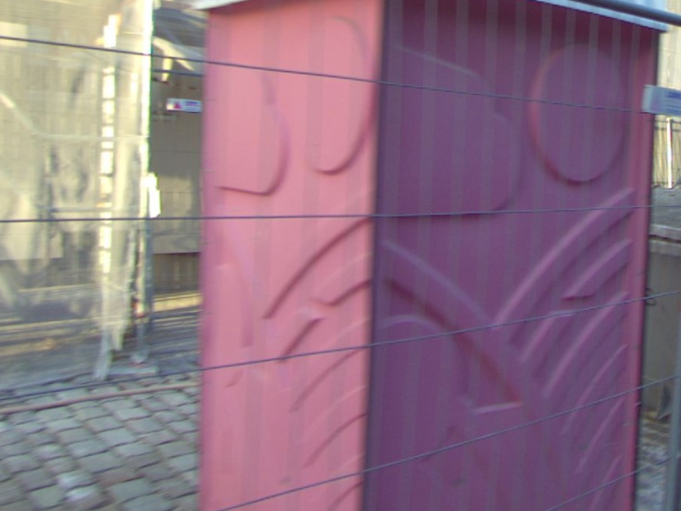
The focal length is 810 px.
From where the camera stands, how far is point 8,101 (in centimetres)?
507

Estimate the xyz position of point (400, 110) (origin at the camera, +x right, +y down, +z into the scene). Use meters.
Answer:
(0.16, -0.36, 2.06)

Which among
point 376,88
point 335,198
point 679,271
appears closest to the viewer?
point 335,198

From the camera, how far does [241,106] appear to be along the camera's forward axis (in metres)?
2.85

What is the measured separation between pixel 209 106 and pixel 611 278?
9.12 feet

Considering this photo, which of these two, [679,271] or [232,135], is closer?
[232,135]

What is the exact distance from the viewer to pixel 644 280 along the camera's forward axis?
14.5ft

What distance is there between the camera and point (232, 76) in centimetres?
291

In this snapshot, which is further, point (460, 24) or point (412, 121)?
point (460, 24)

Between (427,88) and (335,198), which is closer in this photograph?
(335,198)

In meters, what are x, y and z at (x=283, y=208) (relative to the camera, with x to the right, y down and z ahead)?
(-0.11, -0.10, 1.72)

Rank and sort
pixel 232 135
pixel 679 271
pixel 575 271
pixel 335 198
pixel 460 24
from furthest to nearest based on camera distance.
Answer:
pixel 575 271 > pixel 679 271 > pixel 232 135 > pixel 460 24 > pixel 335 198

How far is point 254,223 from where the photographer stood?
2.85 meters

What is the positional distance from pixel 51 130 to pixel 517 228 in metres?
3.68

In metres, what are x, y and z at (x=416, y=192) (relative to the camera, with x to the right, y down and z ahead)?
(0.21, -0.17, 2.22)

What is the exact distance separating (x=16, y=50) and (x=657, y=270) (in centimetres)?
415

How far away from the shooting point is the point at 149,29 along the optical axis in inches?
53.4

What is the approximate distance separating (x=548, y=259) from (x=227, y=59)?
282cm

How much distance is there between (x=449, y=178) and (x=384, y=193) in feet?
0.86

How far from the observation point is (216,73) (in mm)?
3005

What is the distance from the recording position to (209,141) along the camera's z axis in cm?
303

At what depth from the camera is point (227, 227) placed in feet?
9.83

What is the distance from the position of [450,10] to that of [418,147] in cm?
41
